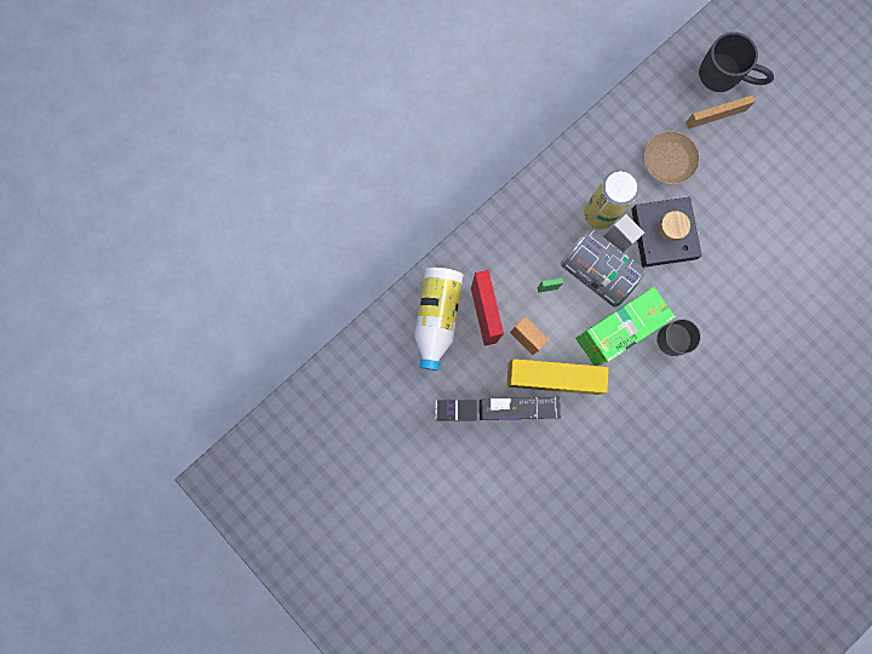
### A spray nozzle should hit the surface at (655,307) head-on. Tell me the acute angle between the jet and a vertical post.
Roughly 0°.

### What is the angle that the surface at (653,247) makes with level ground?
Roughly 2°.

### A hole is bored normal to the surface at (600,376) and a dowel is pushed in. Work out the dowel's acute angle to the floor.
Roughly 90°.

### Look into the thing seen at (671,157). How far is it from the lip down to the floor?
Roughly 1.2 cm.

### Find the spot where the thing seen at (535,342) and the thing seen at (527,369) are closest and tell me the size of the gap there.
Roughly 1.4 cm.

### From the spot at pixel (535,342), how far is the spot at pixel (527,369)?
Roughly 4.3 cm.

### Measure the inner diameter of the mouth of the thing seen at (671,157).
Roughly 8.6 cm.

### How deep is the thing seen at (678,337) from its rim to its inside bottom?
Roughly 4.1 cm.

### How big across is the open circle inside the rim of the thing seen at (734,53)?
Roughly 6.5 cm.

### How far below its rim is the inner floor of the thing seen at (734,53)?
Roughly 5.6 cm.

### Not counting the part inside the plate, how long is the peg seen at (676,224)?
Roughly 1.6 cm.

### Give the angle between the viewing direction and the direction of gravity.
Roughly 8°.

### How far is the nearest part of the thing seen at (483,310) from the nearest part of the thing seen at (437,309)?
Roughly 1.5 cm.

